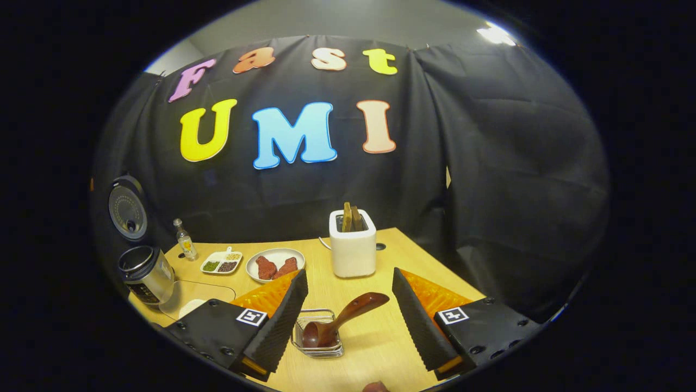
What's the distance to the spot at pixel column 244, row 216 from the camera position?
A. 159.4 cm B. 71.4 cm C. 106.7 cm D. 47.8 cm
B
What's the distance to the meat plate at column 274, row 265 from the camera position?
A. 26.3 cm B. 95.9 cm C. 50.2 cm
C
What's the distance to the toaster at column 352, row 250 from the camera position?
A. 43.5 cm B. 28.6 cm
A
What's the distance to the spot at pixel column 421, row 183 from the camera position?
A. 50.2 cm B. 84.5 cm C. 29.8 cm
B
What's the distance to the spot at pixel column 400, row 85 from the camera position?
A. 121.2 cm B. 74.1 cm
B
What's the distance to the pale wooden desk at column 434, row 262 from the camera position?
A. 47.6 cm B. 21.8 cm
A
